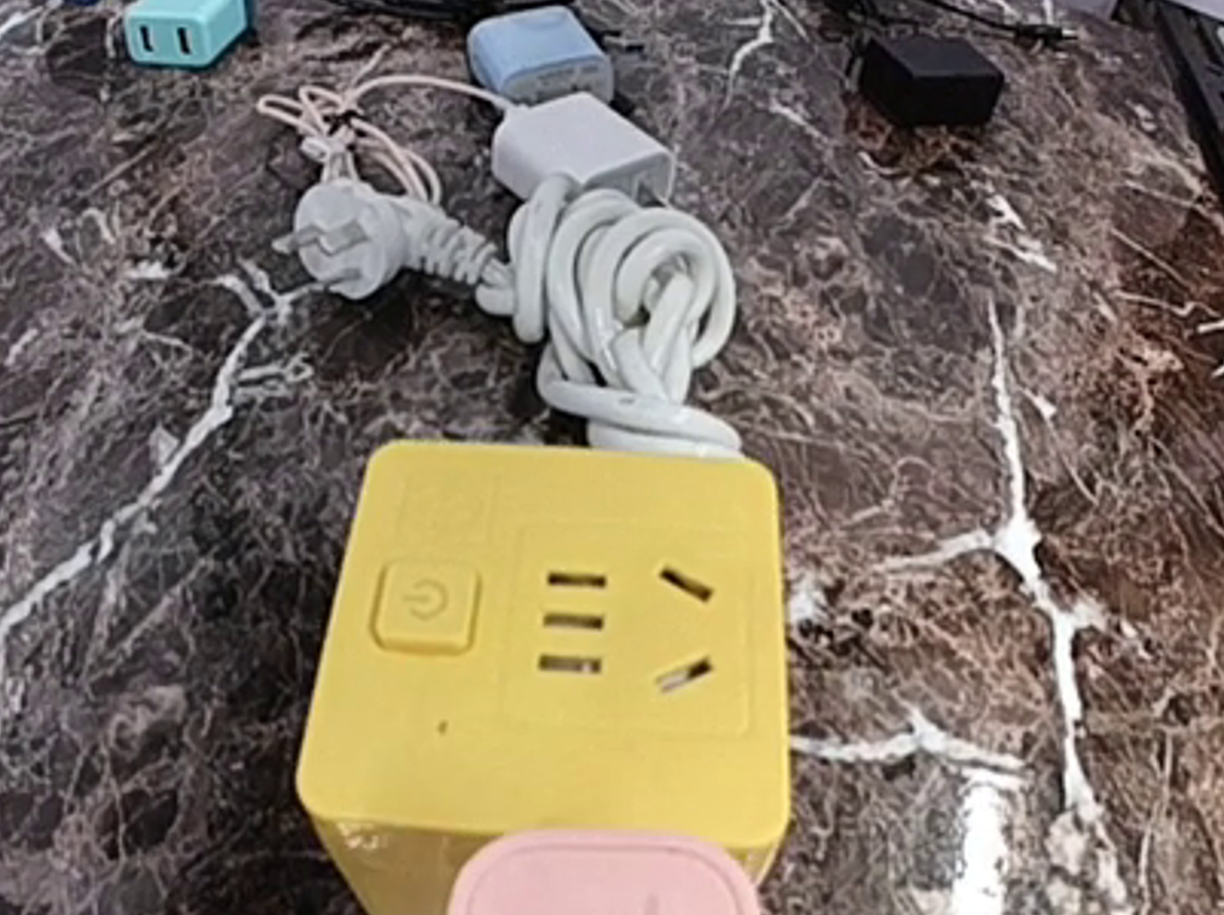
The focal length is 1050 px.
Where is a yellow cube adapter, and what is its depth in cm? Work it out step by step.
Location: (557, 620)
Opposite edges: (315, 693), (785, 693)
Apparent size = 785 - 315 = 470 px
Actual size ≈ 5.8 cm
Distance from the camera = focal length × actual size / apparent size = 1050 × 5.8 / 470 = 13.0 cm
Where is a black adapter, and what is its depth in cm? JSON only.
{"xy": [917, 77], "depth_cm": 36.4}
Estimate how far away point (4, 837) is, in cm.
19.6
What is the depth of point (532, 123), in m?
0.314
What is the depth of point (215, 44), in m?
0.371
